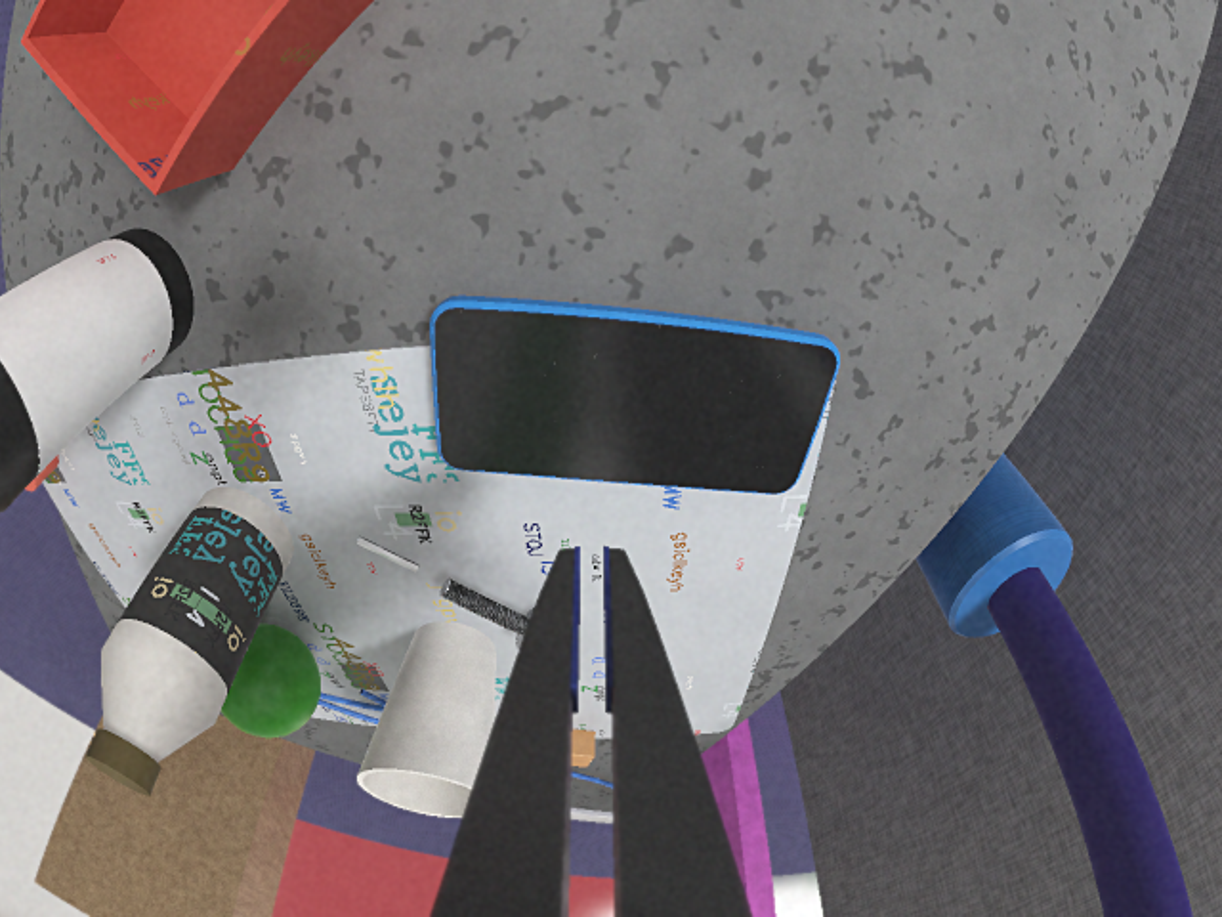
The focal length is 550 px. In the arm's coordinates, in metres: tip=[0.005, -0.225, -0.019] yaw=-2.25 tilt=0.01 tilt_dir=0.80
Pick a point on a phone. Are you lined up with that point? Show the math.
Phone: pixel (625, 394)
Where the gripper would land: (592, 394)
Offset right in the image ≈ 0.011 m
Offset up in the image ≈ 0.000 m
Image right, in the arm's axes = (cos(yaw), sin(yaw)) = (cos(-2.25), sin(-2.25)) = (-0.628, -0.778)
Image up, in the arm's axes = (-sin(yaw), cos(yaw)) = (0.778, -0.628)
Move = offset right × image right + offset up × image up = 0.011 × (-0.628, -0.778) + 0.000 × (0.778, -0.628) = (-0.007, -0.009) m
New position = tip + move = (0.005, -0.225) + (-0.007, -0.009) = (-0.002, -0.234) m
Length of the move = √((-0.007)² + (-0.009)²) = 0.011 m
Lined up (within 0.02 m)? 0.011 < 0.02, so yes
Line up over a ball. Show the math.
Ball: pixel (273, 684)
Where the gripper would land: (592, 394)
Offset right in the image ≈ -0.170 m
Offset up in the image ≈ -0.148 m
Image right, in the arm's axes = (cos(yaw), sin(yaw)) = (cos(-2.25), sin(-2.25)) = (-0.628, -0.778)
Image up, in the arm's axes = (-sin(yaw), cos(yaw)) = (0.778, -0.628)
Move = offset right × image right + offset up × image up = -0.170 × (-0.628, -0.778) + (-0.148) × (0.778, -0.628) = (-0.008, 0.225) m
New position = tip + move = (0.005, -0.225) + (-0.008, 0.225) = (-0.003, 0.000) m
Length of the move = √((-0.008)² + 0.225²) = 0.225 m
Already lined up (within 0.02 m)? 0.225 ≥ 0.02, so no
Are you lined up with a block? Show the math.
Block: pixel (583, 747)
Where the gripper would land: (592, 394)
Offset right in the image ≈ -0.007 m
Offset up in the image ≈ -0.264 m
Image right, in the arm's axes = (cos(yaw), sin(yaw)) = (cos(-2.25), sin(-2.25)) = (-0.628, -0.778)
Image up, in the arm's axes = (-sin(yaw), cos(yaw)) = (0.778, -0.628)
Move = offset right × image right + offset up × image up = -0.007 × (-0.628, -0.778) + (-0.264) × (0.778, -0.628) = (-0.201, 0.171) m
New position = tip + move = (0.005, -0.225) + (-0.201, 0.171) = (-0.196, -0.054) m
Length of the move = √((-0.201)² + 0.171²) = 0.264 m
Lined up (within 0.02 m)? 0.264 ≥ 0.02, so no
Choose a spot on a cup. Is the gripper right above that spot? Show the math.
Cup: pixel (434, 723)
Where the gripper would land: (592, 394)
Offset right in the image ≈ -0.071 m
Offset up in the image ≈ -0.133 m
Image right, in the arm's axes = (cos(yaw), sin(yaw)) = (cos(-2.25), sin(-2.25)) = (-0.628, -0.778)
Image up, in the arm's axes = (-sin(yaw), cos(yaw)) = (0.778, -0.628)
Move = offset right × image right + offset up × image up = -0.071 × (-0.628, -0.778) + (-0.133) × (0.778, -0.628) = (-0.059, 0.139) m
New position = tip + move = (0.005, -0.225) + (-0.059, 0.139) = (-0.054, -0.086) m
Length of the move = √((-0.059)² + 0.139²) = 0.151 m
Lined up (within 0.02 m)? 0.151 ≥ 0.02, so no
